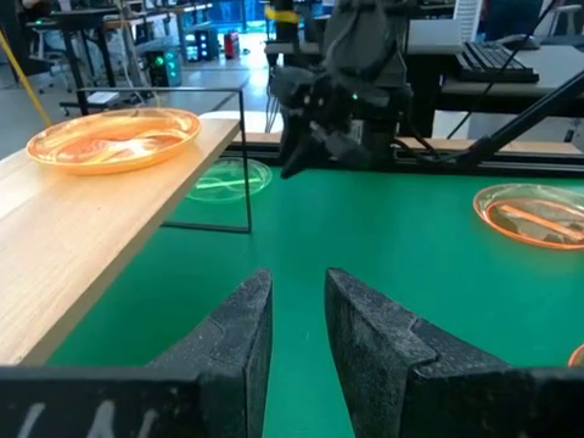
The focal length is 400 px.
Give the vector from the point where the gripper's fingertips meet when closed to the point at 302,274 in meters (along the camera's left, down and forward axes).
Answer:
(-0.009, 0.042, 0.334)

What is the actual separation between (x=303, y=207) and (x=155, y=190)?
310 mm

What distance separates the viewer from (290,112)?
0.503 m

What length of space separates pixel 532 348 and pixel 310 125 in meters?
0.324

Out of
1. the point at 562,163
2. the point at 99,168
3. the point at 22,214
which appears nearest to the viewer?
the point at 22,214

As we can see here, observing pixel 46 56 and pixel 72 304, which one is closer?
pixel 72 304

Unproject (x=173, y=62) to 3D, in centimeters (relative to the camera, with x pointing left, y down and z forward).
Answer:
(125.4, -164.7, 406.7)

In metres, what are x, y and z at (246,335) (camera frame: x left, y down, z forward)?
(0.008, 0.020, 0.068)

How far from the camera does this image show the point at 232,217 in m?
0.552

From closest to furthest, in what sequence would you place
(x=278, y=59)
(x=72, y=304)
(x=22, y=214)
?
(x=72, y=304)
(x=22, y=214)
(x=278, y=59)

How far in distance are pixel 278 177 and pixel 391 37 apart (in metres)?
0.309

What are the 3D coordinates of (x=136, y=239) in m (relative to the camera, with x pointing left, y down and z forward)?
(0.097, 0.013, 0.240)

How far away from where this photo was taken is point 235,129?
1.395 feet

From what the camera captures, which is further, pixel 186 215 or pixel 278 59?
pixel 278 59

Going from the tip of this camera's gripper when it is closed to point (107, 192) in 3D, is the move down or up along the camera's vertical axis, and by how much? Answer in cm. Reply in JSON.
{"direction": "up", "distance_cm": 4.0}

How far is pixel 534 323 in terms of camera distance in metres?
0.381

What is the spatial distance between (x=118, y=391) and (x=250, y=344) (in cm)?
3.3

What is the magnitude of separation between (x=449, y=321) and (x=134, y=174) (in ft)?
1.033

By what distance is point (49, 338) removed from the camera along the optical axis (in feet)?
0.562

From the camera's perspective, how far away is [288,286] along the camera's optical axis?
0.425m

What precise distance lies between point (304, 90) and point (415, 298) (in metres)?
0.256

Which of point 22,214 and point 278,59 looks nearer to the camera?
point 22,214

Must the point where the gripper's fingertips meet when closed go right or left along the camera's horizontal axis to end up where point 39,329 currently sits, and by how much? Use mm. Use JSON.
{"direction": "left", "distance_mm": 119}

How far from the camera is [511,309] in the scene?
1.297 feet

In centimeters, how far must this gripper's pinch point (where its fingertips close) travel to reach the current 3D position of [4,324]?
15.7

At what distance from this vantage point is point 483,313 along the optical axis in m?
0.392

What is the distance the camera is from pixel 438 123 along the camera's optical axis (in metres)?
1.022
